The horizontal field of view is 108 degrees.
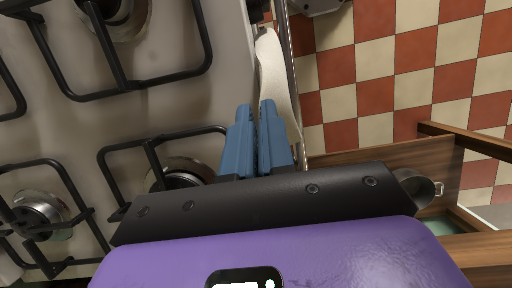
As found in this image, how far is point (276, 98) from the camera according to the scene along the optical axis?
0.18 m

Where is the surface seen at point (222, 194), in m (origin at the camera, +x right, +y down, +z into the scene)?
(-0.012, 0.018, 0.067)

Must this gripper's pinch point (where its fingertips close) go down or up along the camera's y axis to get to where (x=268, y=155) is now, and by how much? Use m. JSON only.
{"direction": "down", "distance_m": 0.028}

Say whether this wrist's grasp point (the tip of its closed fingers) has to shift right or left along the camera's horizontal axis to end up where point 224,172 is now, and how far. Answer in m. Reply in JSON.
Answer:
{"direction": "left", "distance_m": 0.017}

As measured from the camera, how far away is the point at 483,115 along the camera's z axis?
3.459 ft

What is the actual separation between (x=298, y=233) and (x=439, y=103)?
1452 mm

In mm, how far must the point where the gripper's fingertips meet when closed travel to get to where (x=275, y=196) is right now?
99

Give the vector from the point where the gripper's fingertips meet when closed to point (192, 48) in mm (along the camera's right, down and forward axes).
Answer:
(-82, -98, 83)

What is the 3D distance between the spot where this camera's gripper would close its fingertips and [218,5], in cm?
16.1

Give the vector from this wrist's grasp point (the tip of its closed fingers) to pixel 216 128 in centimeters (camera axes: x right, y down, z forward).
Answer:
(-5.5, 0.1, 9.7)

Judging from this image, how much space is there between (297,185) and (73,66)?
0.34m

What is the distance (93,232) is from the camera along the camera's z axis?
1.069 feet

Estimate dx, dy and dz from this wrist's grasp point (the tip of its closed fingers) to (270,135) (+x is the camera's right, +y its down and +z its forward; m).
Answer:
(0.006, 0.017, -0.048)

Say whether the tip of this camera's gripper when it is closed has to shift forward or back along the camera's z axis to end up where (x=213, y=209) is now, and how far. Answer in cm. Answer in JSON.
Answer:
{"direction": "back", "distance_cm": 8.9}

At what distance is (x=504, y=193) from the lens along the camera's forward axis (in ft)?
3.91

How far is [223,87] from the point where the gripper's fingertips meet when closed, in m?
0.12

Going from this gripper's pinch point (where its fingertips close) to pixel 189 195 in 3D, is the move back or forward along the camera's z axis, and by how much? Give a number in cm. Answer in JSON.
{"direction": "back", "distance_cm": 8.2}

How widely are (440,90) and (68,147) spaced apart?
60.42 inches

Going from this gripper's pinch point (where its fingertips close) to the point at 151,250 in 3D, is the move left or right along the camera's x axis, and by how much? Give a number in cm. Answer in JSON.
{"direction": "left", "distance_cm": 3.3}

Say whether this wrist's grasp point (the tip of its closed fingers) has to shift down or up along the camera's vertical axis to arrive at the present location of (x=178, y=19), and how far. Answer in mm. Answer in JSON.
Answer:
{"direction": "up", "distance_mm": 128}
